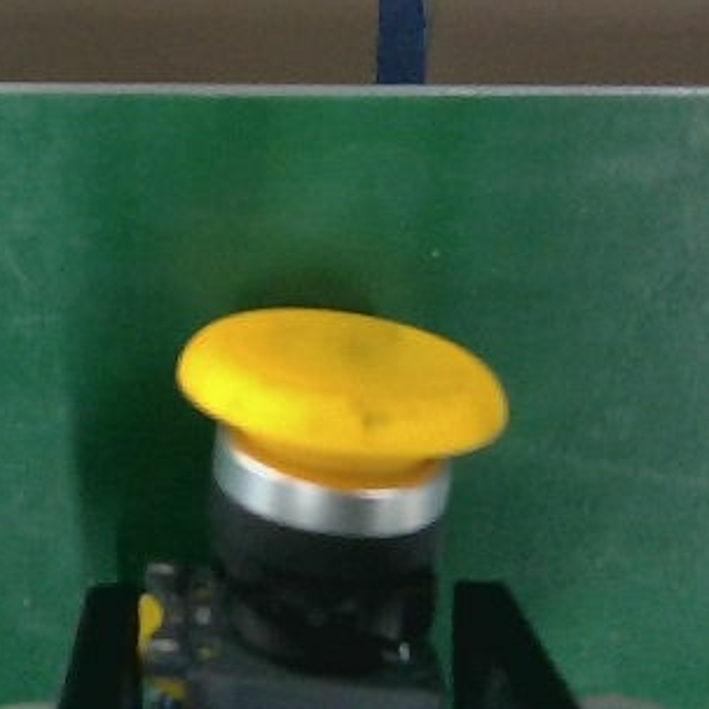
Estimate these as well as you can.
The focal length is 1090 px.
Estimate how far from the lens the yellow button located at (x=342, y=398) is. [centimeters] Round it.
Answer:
13 cm.
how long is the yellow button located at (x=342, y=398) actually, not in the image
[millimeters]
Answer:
42 mm.
